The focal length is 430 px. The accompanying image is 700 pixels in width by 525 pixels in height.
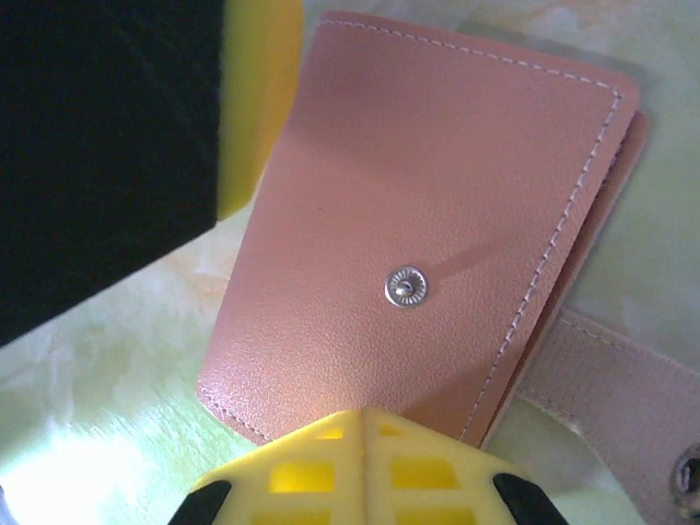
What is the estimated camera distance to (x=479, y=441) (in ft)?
0.29

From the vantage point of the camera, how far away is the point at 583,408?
0.09 metres

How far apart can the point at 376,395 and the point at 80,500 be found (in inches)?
6.06

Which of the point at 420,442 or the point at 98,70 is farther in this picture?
the point at 420,442

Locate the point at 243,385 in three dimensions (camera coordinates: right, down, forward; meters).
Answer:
(-0.029, 0.033, 0.114)

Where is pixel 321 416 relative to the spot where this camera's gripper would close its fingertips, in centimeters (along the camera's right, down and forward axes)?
(-0.9, 0.0, 0.9)

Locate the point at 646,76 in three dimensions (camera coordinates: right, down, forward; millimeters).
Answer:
(59, -38, 85)

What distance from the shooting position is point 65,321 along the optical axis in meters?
0.18

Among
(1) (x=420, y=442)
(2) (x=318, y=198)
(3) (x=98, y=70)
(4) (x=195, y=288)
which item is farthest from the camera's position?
(4) (x=195, y=288)

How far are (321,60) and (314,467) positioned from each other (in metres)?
0.09

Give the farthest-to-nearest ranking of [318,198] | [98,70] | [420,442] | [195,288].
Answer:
1. [195,288]
2. [318,198]
3. [420,442]
4. [98,70]

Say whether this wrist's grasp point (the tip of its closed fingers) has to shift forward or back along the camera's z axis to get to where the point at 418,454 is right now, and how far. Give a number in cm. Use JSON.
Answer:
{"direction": "back", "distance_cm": 2.2}

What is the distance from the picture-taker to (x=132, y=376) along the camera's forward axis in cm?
15.7

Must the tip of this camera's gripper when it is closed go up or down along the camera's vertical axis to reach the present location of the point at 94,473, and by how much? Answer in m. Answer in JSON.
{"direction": "down", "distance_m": 0.047}

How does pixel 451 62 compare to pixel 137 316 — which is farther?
pixel 137 316

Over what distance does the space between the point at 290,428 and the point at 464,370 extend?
0.05 meters

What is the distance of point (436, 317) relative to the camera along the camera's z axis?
0.09m

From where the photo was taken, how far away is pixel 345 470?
66 mm

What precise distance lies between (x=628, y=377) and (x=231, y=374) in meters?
0.09

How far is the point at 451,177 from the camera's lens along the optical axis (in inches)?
3.47

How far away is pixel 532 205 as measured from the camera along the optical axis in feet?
0.27

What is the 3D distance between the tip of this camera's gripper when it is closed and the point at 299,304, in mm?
32

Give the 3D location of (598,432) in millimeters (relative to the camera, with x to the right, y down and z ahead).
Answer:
(50, 34, 85)

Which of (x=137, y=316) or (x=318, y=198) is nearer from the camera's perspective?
(x=318, y=198)

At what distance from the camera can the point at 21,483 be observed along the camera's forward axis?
0.19 metres

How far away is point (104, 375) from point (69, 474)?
0.163 ft

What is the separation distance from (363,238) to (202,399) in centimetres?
7.0
